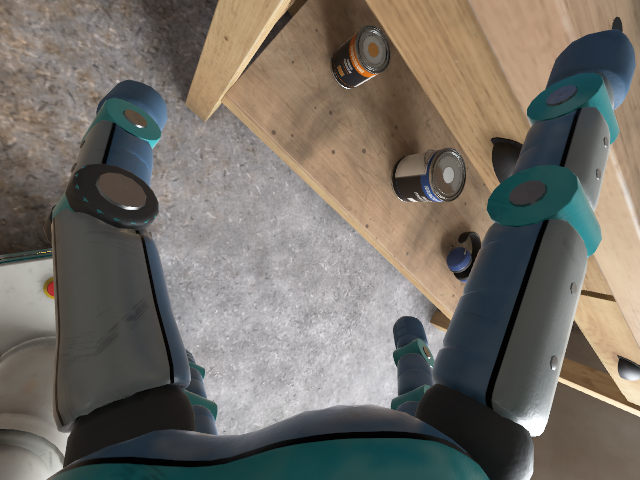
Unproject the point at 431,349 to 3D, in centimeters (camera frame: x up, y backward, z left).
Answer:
(-54.6, -150.5, -55.6)

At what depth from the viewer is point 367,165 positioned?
902 millimetres

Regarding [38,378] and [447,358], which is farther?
[38,378]

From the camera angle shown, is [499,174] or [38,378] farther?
[38,378]

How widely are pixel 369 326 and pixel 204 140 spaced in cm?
95.4

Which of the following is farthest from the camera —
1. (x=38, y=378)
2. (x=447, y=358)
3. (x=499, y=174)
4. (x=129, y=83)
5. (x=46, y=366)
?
(x=46, y=366)

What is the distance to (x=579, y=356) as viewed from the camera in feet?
6.03

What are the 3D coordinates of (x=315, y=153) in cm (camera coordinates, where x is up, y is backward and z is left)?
(23.4, -81.5, 1.2)

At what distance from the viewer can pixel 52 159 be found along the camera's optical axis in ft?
2.44

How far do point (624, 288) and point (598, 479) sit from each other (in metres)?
1.89

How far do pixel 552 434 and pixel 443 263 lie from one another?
4.820ft

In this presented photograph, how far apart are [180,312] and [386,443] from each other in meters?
1.01

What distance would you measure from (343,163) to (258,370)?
0.76 meters

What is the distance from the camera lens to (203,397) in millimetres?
115

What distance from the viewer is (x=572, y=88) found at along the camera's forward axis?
0.06 meters

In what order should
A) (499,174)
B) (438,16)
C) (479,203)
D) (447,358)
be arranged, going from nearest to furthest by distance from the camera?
(447,358) → (438,16) → (499,174) → (479,203)

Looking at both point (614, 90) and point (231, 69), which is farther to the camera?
point (231, 69)

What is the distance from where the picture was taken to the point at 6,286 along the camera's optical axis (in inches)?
21.64

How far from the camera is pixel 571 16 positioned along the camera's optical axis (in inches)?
7.55

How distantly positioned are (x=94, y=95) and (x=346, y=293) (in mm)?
1003

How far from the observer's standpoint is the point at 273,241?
104.3 cm

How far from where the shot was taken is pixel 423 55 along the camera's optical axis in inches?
12.98

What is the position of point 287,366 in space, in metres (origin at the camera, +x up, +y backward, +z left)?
(-0.469, -1.119, 0.121)
